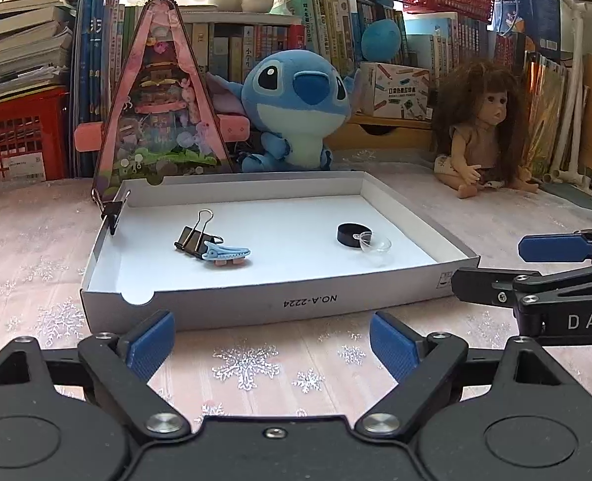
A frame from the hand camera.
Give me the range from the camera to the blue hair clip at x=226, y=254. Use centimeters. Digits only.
30.0
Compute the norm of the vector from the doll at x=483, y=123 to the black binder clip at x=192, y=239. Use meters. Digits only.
0.518
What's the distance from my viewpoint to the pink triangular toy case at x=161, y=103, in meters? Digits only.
0.399
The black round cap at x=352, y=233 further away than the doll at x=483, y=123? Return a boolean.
false
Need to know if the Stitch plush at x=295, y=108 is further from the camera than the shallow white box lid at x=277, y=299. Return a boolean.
true
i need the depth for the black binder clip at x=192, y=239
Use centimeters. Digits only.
31.5
